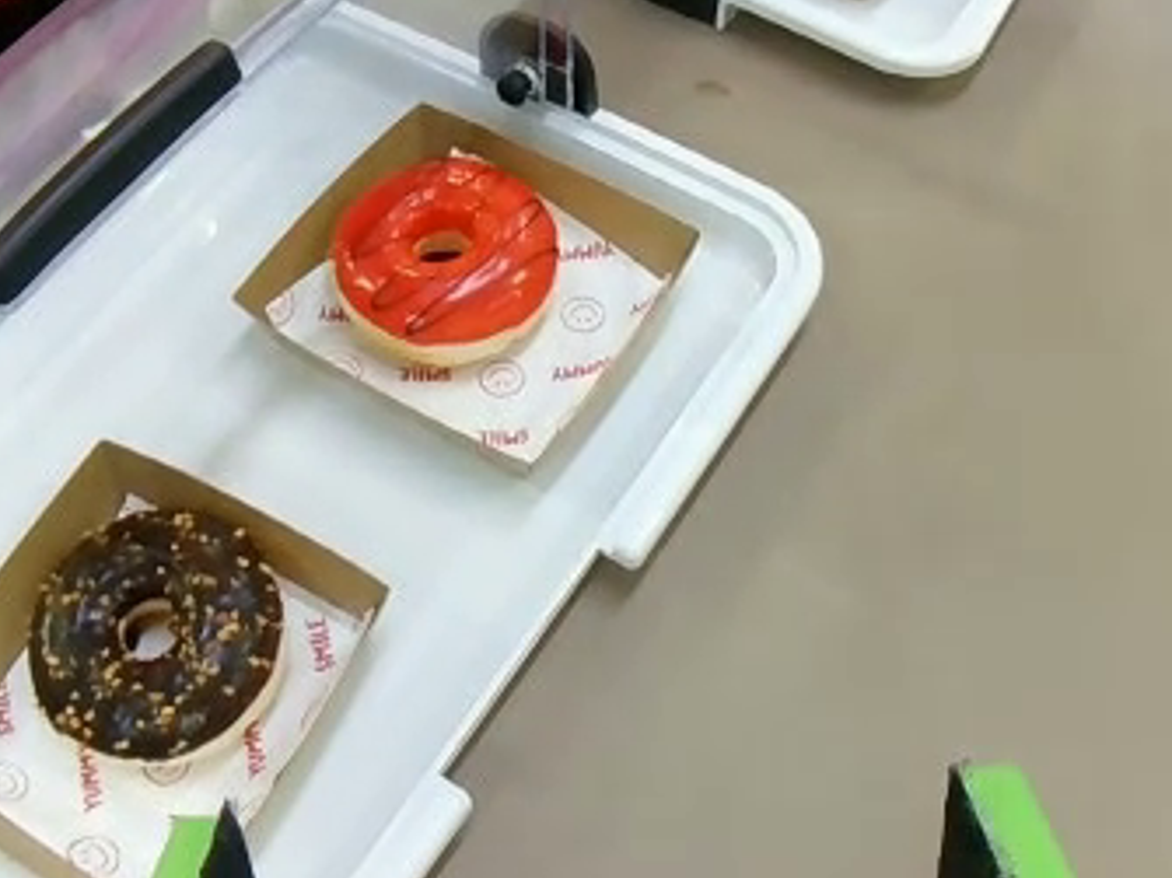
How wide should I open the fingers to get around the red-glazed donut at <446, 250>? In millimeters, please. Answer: 89 millimeters.
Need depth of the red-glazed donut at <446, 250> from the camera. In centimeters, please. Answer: 50.2 centimeters.
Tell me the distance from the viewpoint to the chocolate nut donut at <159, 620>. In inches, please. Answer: 16.5 inches.
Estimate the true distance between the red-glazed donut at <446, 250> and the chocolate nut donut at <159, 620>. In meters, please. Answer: 0.186 meters.
